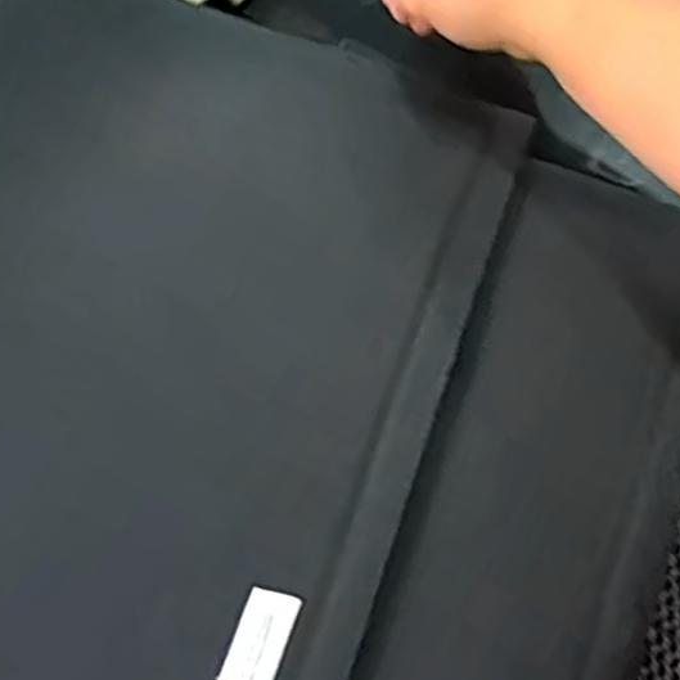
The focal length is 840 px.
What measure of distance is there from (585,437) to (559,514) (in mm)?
49

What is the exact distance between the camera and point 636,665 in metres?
0.427

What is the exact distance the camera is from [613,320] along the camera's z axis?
496 millimetres

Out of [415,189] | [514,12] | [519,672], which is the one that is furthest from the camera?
[415,189]

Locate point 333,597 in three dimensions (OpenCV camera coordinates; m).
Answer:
(-0.002, 0.135, 0.443)

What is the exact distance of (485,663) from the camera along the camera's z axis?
42.7cm

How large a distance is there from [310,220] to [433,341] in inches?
5.79

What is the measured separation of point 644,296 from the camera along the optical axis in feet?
1.656

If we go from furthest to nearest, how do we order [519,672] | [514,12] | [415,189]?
[415,189], [514,12], [519,672]

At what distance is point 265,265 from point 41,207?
0.469 feet

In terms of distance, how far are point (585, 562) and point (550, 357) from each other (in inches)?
4.74

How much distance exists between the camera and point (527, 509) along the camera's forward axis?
456 millimetres

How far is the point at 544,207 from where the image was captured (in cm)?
53.7

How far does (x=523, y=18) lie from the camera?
19.05 inches

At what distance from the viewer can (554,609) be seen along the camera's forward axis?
435 mm

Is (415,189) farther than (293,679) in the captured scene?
Yes

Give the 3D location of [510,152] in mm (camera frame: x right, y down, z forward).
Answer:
(117, -127, 568)

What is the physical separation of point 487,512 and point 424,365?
0.092m

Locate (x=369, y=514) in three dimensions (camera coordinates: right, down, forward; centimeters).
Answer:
(1.7, 9.5, 45.6)

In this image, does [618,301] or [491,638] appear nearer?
[491,638]

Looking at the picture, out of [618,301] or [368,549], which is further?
[618,301]

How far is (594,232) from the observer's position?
527 mm

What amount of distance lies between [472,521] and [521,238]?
18.1 centimetres
